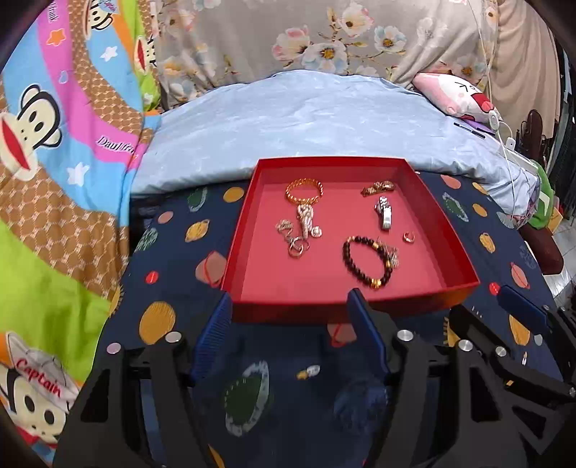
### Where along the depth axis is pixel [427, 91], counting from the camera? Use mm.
715 millimeters

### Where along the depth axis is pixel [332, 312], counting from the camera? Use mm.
171 millimeters

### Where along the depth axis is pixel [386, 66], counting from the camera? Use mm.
785 millimeters

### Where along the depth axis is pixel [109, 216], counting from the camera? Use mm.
287 millimeters

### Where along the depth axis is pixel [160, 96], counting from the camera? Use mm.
689 millimeters

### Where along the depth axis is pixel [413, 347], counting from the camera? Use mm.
63 millimeters

